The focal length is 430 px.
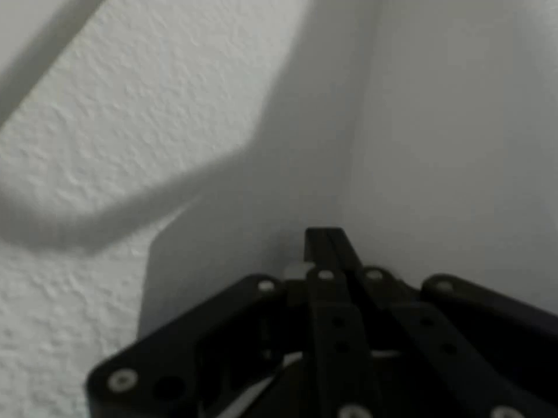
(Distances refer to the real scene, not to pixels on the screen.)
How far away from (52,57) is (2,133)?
0.022 metres

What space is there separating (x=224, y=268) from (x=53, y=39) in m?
0.082

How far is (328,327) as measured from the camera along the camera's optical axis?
96 mm

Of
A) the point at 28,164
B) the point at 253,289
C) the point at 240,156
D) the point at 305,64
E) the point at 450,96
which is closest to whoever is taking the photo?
the point at 28,164

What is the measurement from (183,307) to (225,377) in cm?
2.8

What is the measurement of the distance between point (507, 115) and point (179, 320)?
16.6 centimetres

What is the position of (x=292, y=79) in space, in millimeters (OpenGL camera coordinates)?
(5, 55, -182)

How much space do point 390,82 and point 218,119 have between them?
125mm

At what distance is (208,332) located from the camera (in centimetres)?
9.8

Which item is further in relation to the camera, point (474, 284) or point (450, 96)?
point (450, 96)

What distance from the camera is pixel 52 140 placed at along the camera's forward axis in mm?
98

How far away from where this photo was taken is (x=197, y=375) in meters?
0.089

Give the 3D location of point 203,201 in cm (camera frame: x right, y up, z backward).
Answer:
(-2.4, 0.2, -13.5)

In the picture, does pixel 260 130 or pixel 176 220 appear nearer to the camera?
pixel 176 220

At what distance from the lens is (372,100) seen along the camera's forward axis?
229mm

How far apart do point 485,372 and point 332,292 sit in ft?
0.146

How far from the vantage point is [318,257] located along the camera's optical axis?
144 millimetres

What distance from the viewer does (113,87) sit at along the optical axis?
0.111 metres

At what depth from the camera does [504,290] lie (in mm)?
151

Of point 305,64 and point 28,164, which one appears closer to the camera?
point 28,164

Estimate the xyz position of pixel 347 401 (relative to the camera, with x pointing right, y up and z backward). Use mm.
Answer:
(11, -32, -73)

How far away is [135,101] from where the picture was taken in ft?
0.383

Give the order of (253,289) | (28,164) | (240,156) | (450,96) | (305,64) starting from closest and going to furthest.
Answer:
(28,164), (253,289), (240,156), (305,64), (450,96)
